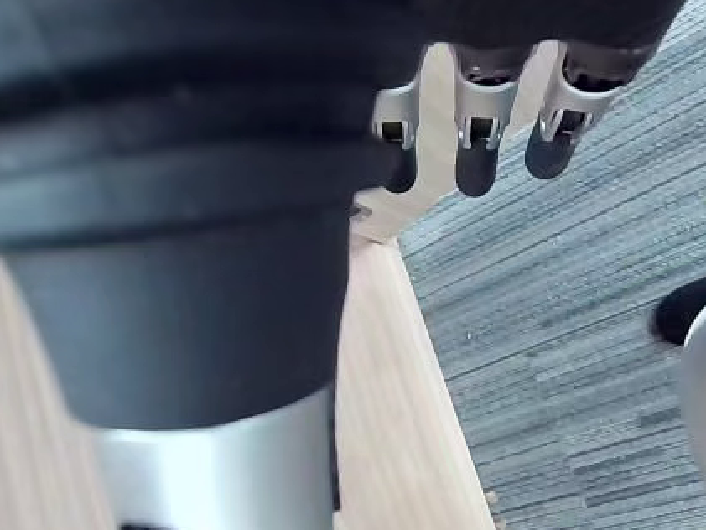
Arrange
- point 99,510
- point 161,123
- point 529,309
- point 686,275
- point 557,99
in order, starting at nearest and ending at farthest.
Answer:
point 161,123, point 557,99, point 99,510, point 686,275, point 529,309

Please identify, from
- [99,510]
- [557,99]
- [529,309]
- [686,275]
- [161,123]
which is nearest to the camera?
[161,123]

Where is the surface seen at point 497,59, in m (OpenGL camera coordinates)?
(0.031, 0.044, -0.110)

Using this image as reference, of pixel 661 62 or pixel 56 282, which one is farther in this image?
pixel 661 62

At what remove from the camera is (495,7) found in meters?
0.064

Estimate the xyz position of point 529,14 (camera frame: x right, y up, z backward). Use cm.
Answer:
(2.3, 3.2, -6.5)

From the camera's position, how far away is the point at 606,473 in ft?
1.753

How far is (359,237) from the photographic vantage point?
25.37 inches

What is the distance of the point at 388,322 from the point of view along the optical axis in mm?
646

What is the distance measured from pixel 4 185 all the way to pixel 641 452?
624 mm

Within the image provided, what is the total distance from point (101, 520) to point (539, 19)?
26.7cm

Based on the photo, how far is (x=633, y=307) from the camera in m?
0.539

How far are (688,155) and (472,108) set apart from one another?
50.3 centimetres

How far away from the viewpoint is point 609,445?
0.536 meters

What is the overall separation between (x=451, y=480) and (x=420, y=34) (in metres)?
0.629

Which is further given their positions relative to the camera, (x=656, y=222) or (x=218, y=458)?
(x=656, y=222)

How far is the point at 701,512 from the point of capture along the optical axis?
0.480m

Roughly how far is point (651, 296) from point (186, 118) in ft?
1.957

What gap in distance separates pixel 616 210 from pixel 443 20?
22.65 inches

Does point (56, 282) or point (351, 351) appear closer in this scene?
point (56, 282)

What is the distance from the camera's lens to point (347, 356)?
59.2 centimetres

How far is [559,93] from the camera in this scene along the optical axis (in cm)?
12.9

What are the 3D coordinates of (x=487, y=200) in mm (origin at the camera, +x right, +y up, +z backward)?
(174, 83, -649)
